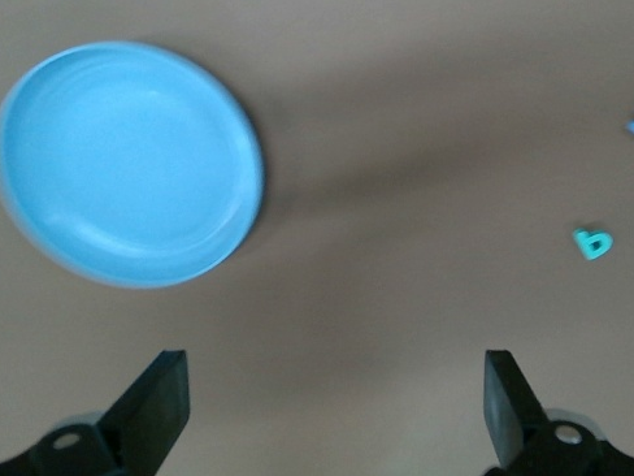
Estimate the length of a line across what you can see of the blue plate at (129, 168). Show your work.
Real span ~ 19.6 cm
Edges: (22, 79), (234, 248)
Span in pixels = sqrt((234 - 22)**2 + (248 - 79)**2) = 271 px
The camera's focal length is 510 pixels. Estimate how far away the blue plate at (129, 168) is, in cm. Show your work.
Depth = focal length * real span / span in pixels = 510 * 19.6 / 271 = 36.9 cm
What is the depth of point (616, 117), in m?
0.42
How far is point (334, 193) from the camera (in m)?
0.42
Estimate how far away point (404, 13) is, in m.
0.38
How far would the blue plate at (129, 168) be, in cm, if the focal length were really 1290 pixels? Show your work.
Depth = focal length * real span / span in pixels = 1290 * 19.6 / 271 = 93.3 cm
